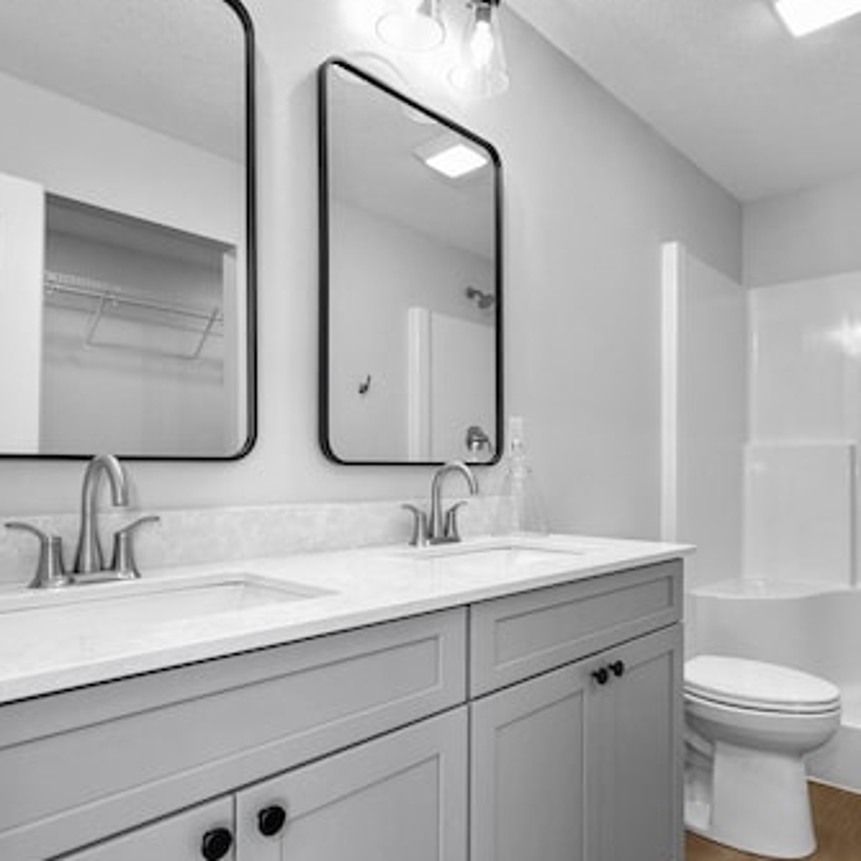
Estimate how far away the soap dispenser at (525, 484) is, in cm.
197.8
